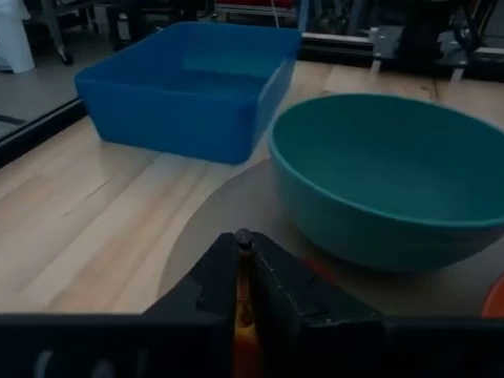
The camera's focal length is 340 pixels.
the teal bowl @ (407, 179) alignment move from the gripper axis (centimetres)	right by 13.5, then down by 2.2
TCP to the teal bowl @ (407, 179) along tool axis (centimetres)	14.7
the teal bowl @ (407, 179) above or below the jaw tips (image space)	above
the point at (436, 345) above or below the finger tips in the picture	below
